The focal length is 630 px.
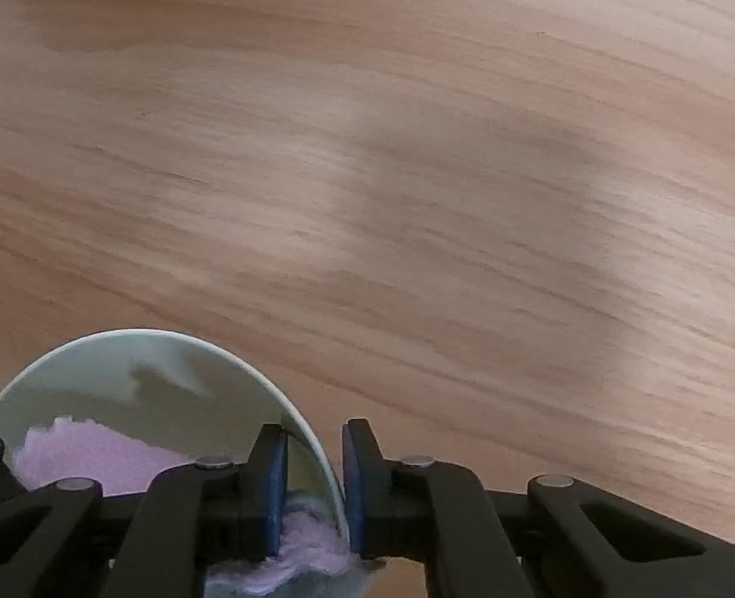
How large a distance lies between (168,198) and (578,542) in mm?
216

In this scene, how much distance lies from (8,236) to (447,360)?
0.657 feet

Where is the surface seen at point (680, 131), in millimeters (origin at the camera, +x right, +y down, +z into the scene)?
(129, -67, 230)

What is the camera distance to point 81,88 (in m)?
0.28

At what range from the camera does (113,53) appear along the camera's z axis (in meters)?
0.28

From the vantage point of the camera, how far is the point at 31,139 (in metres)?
0.27

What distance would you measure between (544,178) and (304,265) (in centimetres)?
9.6

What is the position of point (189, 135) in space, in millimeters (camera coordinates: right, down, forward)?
(-76, -70, 257)

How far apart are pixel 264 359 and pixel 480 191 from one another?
0.328 feet

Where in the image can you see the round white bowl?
[153,377]

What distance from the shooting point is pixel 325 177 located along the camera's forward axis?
0.24m

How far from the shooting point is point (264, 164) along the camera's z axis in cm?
24.7

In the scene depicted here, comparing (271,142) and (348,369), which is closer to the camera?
(348,369)

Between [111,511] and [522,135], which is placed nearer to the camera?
[111,511]

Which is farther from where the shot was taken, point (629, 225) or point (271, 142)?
point (271, 142)

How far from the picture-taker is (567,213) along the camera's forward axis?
0.22m

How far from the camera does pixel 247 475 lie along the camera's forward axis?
0.347 ft

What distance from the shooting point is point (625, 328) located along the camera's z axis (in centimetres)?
20.6
